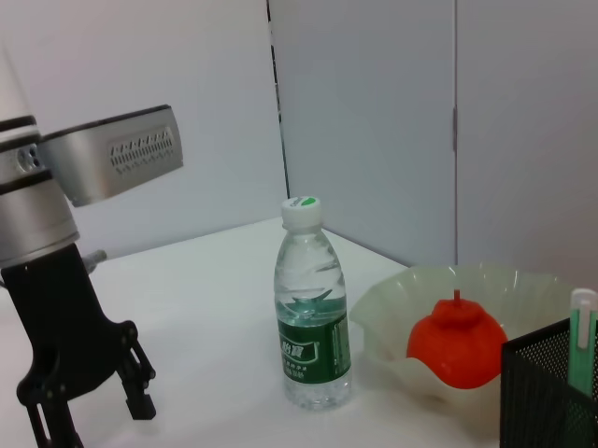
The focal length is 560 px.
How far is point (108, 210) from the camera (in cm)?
87.6
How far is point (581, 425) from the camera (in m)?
0.307
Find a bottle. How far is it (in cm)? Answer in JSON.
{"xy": [313, 318], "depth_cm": 45.2}
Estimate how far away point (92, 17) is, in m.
0.793
